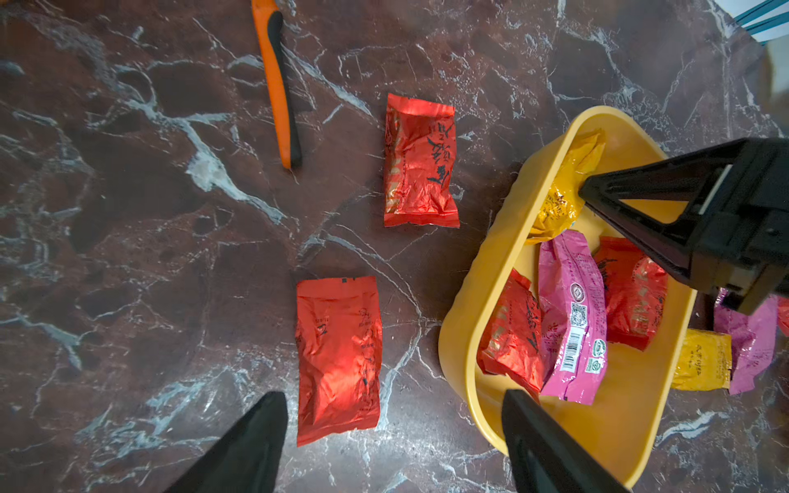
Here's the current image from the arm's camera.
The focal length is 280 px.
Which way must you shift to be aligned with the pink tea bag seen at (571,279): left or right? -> Right.
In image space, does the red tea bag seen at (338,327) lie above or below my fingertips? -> Above.
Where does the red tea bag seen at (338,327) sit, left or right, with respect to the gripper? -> Left.
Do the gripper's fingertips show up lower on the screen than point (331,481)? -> No.
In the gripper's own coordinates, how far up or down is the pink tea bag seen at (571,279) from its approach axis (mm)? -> Down by 35 mm.
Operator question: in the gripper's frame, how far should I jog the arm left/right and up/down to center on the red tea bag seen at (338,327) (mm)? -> Left by 36 mm, down by 37 mm.
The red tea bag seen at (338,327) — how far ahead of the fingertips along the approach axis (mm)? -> 76 mm.
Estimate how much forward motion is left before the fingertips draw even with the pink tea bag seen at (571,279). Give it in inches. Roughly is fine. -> 5 in.
